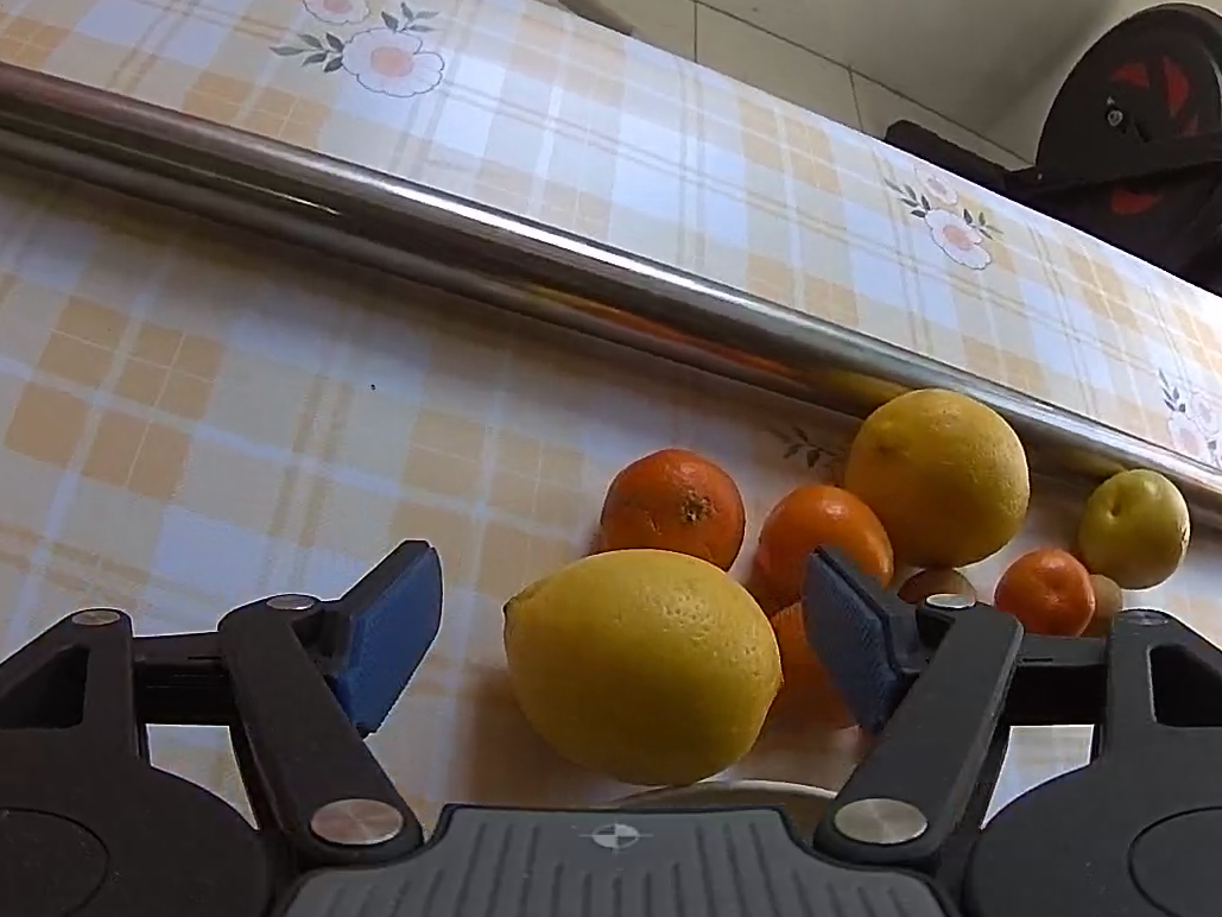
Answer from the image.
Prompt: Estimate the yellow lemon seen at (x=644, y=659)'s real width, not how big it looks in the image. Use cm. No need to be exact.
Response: approx. 6 cm

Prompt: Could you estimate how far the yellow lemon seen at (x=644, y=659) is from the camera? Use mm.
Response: approx. 172 mm

